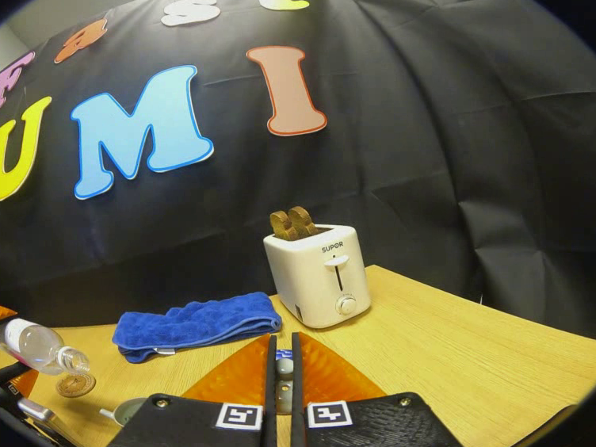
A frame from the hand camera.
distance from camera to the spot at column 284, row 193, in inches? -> The camera is 24.1 inches from the spot at column 284, row 193.
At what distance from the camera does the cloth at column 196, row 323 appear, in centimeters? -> The depth is 41.2 centimeters.
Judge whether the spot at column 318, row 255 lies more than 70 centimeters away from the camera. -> no
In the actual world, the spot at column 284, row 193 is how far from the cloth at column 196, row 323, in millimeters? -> The distance is about 390 millimeters.
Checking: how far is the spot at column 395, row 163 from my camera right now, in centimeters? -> That's 63.5 centimeters.
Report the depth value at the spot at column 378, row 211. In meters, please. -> I'd say 0.680 meters.
